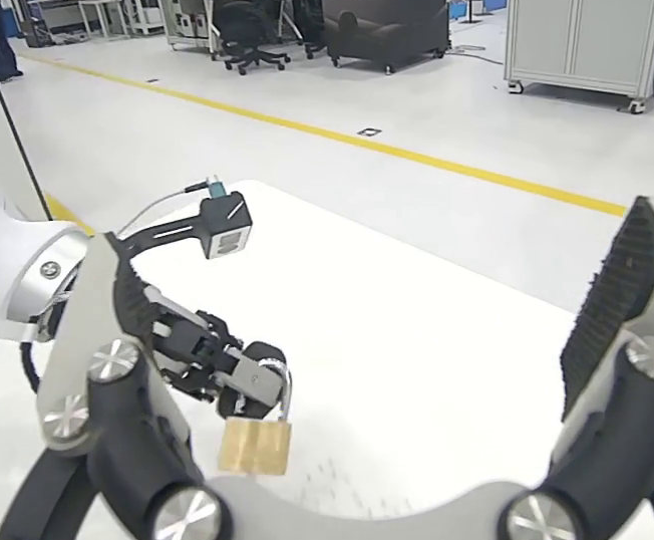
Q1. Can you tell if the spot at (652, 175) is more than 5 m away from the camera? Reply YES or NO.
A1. NO

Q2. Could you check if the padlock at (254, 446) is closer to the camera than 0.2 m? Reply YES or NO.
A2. NO

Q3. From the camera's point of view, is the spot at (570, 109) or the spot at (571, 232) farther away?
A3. The spot at (570, 109)

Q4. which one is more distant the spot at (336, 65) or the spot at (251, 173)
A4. The spot at (336, 65)

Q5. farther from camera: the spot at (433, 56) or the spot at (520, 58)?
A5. The spot at (433, 56)

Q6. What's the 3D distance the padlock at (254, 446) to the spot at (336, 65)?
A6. Roughly 4.71 m

